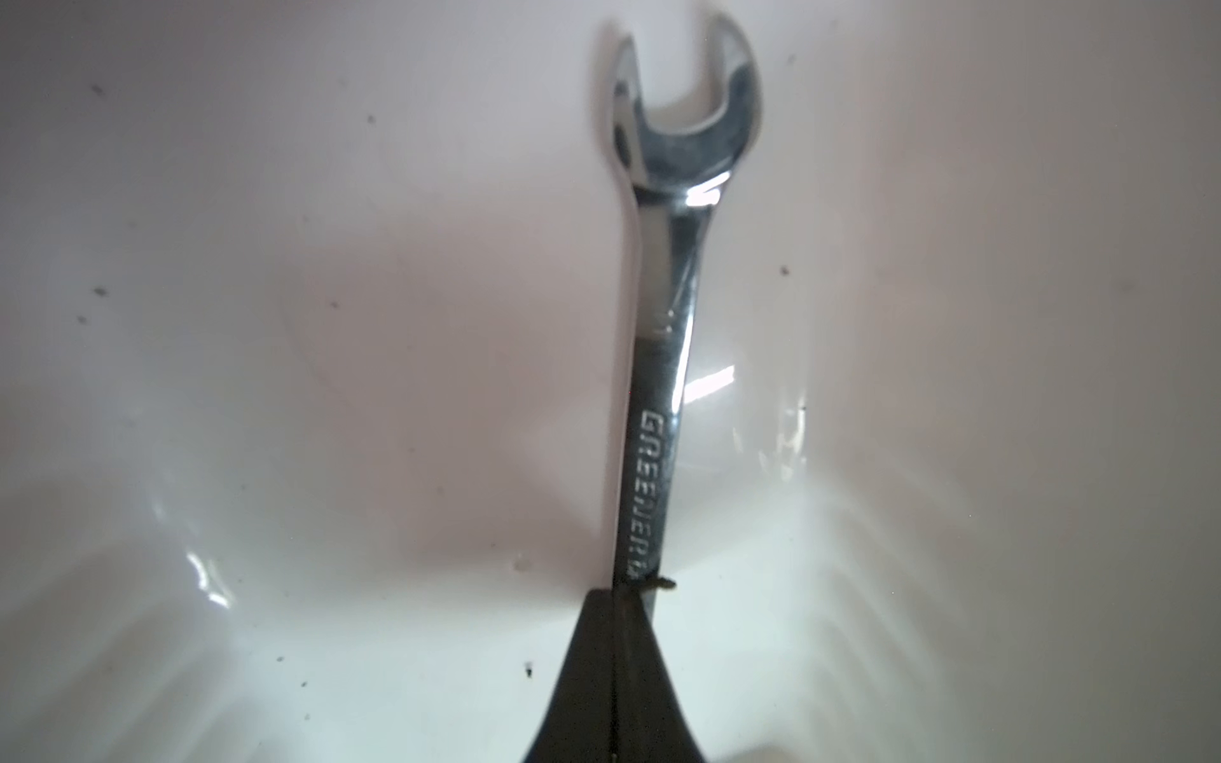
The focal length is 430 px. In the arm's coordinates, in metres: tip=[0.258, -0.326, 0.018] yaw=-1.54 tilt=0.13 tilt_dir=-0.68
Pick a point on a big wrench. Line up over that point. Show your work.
Big wrench: at (676, 165)
Going straight down, the gripper lands at: (608, 593)
Offset right in the image ≈ 0.010 m
Offset up in the image ≈ 0.087 m
Image right, in the arm's axes = (cos(yaw), sin(yaw)) = (cos(-1.54), sin(-1.54)) = (0.031, -1.000)
Image up, in the arm's axes = (-sin(yaw), cos(yaw)) = (1.000, 0.031)
Move = offset right * image right + offset up * image up = 0.010 * (0.031, -1.000) + 0.087 * (1.000, 0.031) = (0.087, -0.007) m
Target = tip + move = (0.258, -0.326) + (0.087, -0.007) = (0.345, -0.333) m
Distance to move = sqrt(0.087^2 + (-0.007)^2) = 0.087 m
Lined up to begin with (within 0.02 m)? 0.087 >= 0.02, so no
